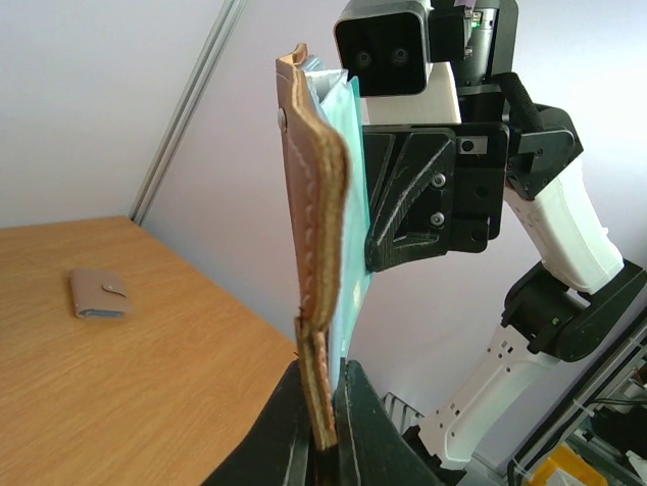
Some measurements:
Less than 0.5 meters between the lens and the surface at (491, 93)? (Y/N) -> Y
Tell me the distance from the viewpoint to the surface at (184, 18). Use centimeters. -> 76.2 centimeters
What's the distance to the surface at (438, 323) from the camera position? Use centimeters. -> 83.2 centimeters
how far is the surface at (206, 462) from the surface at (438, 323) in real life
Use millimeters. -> 518 millimeters
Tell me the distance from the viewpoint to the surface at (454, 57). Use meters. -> 0.193 meters
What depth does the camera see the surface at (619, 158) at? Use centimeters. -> 69.4 centimeters
